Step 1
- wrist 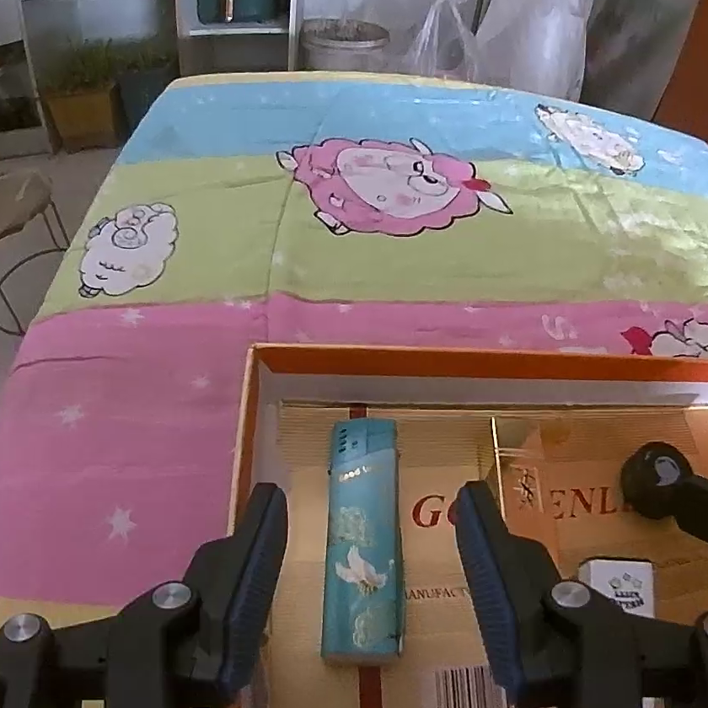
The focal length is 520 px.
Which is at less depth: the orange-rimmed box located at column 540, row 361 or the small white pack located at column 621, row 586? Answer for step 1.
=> The small white pack
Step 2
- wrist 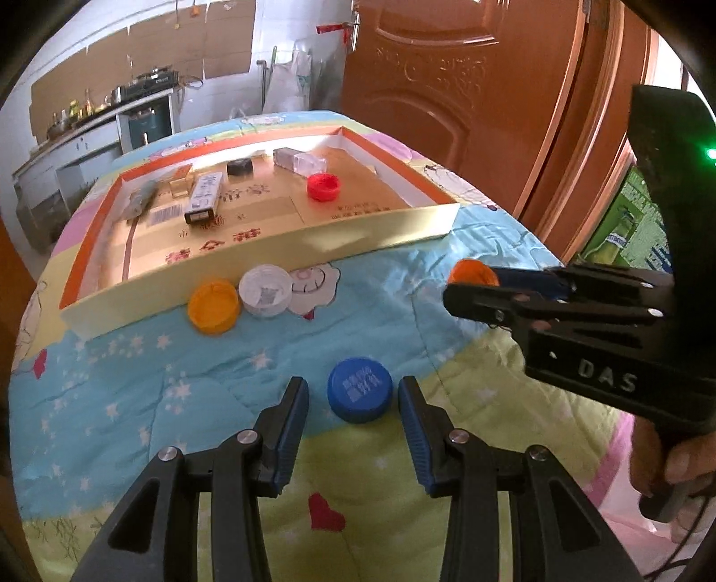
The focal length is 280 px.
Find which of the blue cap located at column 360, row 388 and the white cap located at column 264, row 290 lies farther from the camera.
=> The white cap
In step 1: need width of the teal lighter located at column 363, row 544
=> 0.02 m
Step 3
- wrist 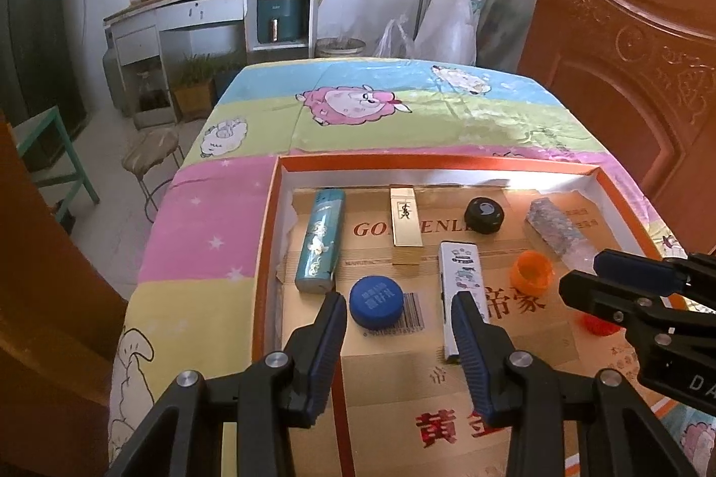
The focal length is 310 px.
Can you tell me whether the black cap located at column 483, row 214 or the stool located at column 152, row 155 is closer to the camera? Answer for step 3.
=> The black cap
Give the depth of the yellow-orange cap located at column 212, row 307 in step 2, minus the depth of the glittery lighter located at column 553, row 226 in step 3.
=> -0.08 m
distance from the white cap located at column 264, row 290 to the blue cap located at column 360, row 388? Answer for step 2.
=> 0.08 m
